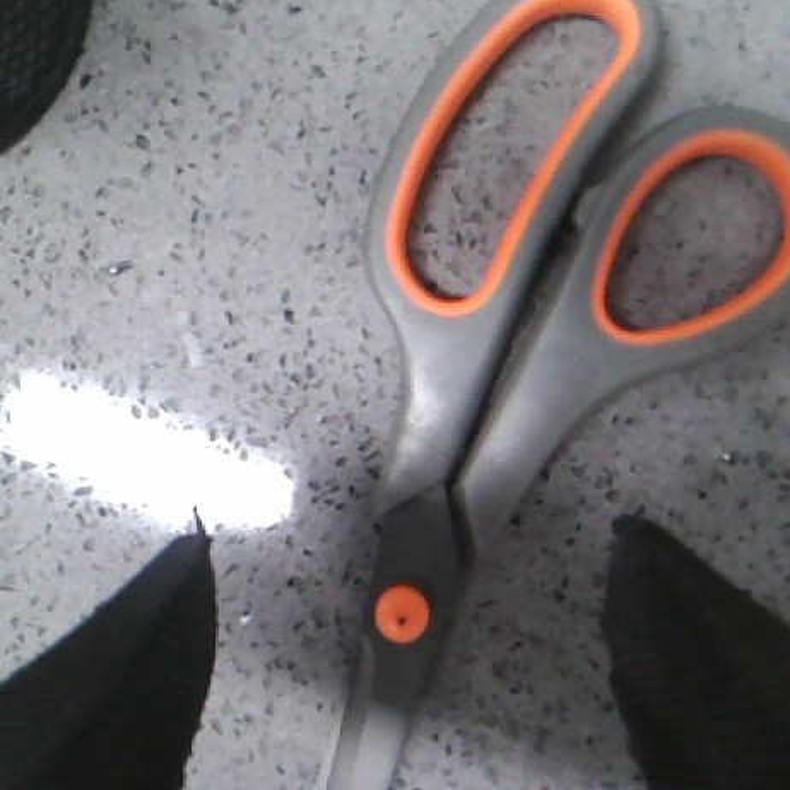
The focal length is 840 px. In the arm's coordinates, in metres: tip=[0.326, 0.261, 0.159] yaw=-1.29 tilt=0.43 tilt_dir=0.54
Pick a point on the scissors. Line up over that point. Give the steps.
Scissors: at (484, 426)
Where the gripper would land: (442, 546)
Error right in the picture ≈ 0.008 m
Error up in the picture ≈ 0.022 m
Picture right, in the arm's axes = (cos(yaw), sin(yaw)) = (cos(-1.29), sin(-1.29)) = (0.277, -0.961)
Picture up, in the arm's axes = (-sin(yaw), cos(yaw)) = (0.961, 0.277)
Move = error right × picture right + error up × picture up = 0.008 × (0.277, -0.961) + 0.022 × (0.961, 0.277) = (0.023, -0.002) m
New position = tip + move = (0.326, 0.261) + (0.023, -0.002) = (0.349, 0.259) m
Length of the move = √(0.023² + (-0.002)²) = 0.023 m
Lined up before the move (within 0.02 m)? 0.023 ≥ 0.02, so no
